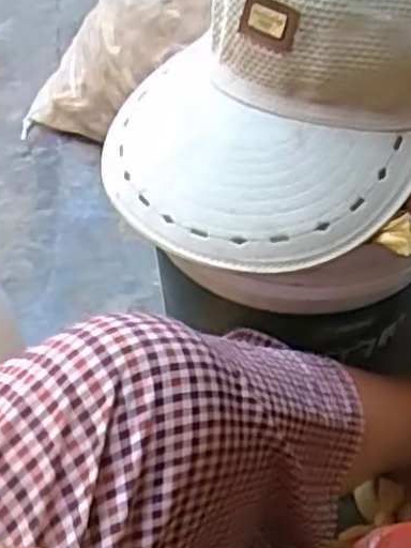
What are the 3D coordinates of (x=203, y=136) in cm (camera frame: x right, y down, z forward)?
(-0.1, -9.4, 53.8)

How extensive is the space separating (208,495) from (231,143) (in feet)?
0.802

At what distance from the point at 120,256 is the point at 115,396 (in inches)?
20.79

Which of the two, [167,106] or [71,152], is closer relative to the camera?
[167,106]

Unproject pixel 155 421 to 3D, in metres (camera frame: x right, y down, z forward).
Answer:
(-0.023, 0.067, 0.351)

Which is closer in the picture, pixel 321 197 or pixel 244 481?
pixel 244 481

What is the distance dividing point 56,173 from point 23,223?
0.235 ft

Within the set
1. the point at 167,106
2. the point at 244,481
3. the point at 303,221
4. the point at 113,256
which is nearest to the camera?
the point at 244,481

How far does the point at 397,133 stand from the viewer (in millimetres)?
526

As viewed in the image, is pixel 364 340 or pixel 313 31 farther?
pixel 364 340

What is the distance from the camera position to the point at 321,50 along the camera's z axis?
0.511m

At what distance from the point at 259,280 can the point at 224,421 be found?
16.2 cm

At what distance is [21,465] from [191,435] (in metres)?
0.077

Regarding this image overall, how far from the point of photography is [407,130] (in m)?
0.528

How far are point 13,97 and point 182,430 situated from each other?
0.778 metres

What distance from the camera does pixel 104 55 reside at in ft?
2.835

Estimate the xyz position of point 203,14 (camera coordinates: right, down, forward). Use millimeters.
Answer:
(-1, -247, 759)

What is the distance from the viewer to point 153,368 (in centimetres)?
35.8

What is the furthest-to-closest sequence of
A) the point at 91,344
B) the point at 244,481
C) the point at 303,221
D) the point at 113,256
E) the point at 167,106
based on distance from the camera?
the point at 113,256
the point at 167,106
the point at 303,221
the point at 244,481
the point at 91,344

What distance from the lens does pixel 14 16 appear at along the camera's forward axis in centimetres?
118.2

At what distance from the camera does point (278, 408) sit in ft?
1.409

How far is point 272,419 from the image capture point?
41.4cm

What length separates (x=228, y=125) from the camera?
20.85 inches
